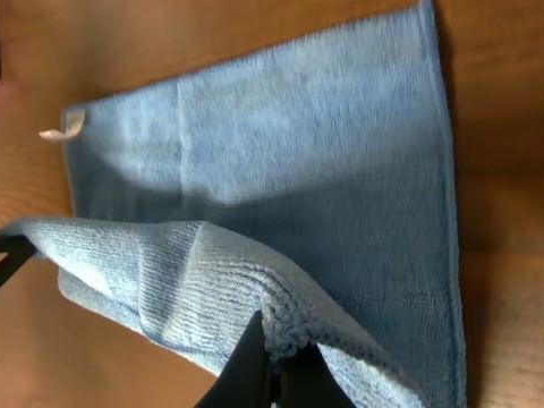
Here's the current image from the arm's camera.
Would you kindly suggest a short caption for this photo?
Gripper folding a cloth
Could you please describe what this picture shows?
Dark gripper tips are holding a blue-grey cloth partly folded over on a brown wooden surface.
Depth to the cloth at (x=288, y=147), please. (in cm)
Around 17.0 cm.
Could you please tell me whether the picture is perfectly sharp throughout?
No, parts of it look soft and blurry, especially towards the edges.
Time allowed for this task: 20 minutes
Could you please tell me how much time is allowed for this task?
The time allowed for this task is 20 minutes.
